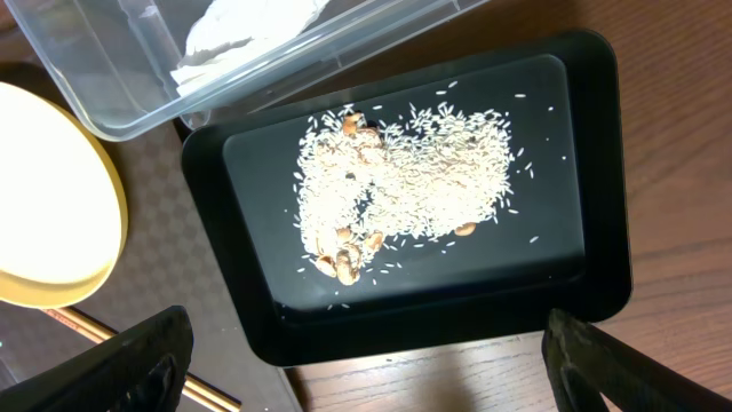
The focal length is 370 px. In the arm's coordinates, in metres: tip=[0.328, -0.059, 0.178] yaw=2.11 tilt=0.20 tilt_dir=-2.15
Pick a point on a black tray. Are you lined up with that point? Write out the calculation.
Black tray: pixel (476, 292)
Spot straight below the gripper: (386, 190)
Error right in the image ≈ 0.072 m
Error up in the image ≈ -0.083 m
Image right, in the arm's axes = (cos(yaw), sin(yaw)) = (cos(2.11), sin(2.11)) = (-0.513, 0.858)
Image up, in the arm's axes = (-sin(yaw), cos(yaw)) = (-0.858, -0.513)
Move = error right × image right + error up × image up = 0.072 × (-0.513, 0.858) + (-0.083) × (-0.858, -0.513) = (0.034, 0.104) m
Target = tip + move = (0.328, -0.059) + (0.034, 0.104) = (0.362, 0.045) m
Distance to move = √(0.034² + 0.104²) = 0.109 m
Lined up (within 0.02 m)? 0.109 ≥ 0.02, so no
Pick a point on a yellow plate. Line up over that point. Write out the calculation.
Yellow plate: pixel (62, 195)
Spot straight below the gripper: (386, 190)
Error right in the image ≈ -0.269 m
Error up in the image ≈ -0.011 m
Image right, in the arm's axes = (cos(yaw), sin(yaw)) = (cos(2.11), sin(2.11)) = (-0.513, 0.858)
Image up, in the arm's axes = (-sin(yaw), cos(yaw)) = (-0.858, -0.513)
Move = error right × image right + error up × image up = -0.269 × (-0.513, 0.858) + (-0.011) × (-0.858, -0.513) = (0.147, -0.225) m
Target = tip + move = (0.328, -0.059) + (0.147, -0.225) = (0.475, -0.284) m
Distance to move = √(0.147² + (-0.225)²) = 0.269 m
Lined up already (within 0.02 m)? 0.269 ≥ 0.02, so no
